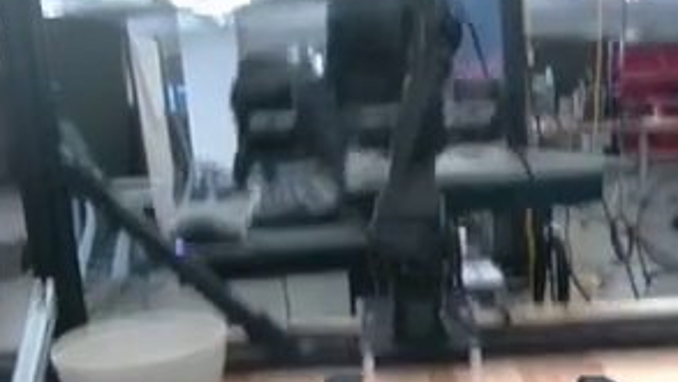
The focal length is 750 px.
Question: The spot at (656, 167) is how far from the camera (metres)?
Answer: ~4.67 m

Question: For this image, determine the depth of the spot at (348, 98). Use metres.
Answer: ~0.55 m

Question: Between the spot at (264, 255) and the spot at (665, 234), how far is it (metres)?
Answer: ~3.84 m

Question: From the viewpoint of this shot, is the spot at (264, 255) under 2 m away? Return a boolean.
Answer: True

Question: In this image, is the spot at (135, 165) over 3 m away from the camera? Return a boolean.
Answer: True

